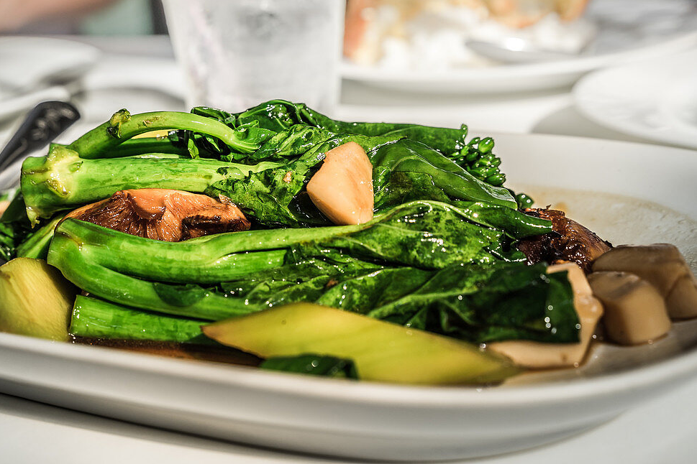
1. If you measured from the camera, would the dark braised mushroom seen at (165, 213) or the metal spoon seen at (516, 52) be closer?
the dark braised mushroom
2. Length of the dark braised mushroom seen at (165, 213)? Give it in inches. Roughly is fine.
around 2 in
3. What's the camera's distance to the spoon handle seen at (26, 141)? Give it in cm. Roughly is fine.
around 32 cm
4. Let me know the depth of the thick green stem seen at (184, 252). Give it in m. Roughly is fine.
around 0.24 m
